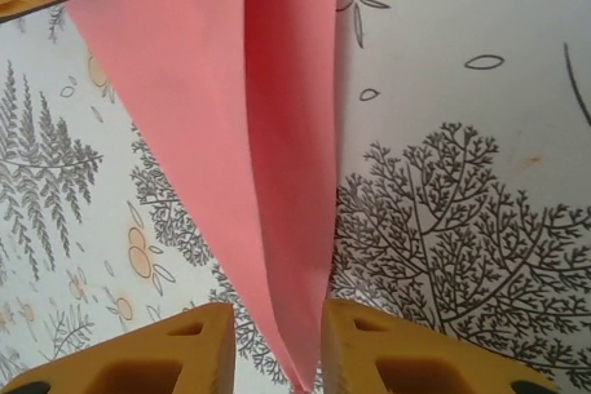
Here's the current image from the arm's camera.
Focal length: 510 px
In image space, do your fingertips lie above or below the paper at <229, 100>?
below

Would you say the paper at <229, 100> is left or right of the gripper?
left

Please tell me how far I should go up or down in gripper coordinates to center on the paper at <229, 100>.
0.030 meters up

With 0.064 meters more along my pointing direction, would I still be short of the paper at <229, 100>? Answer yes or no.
no

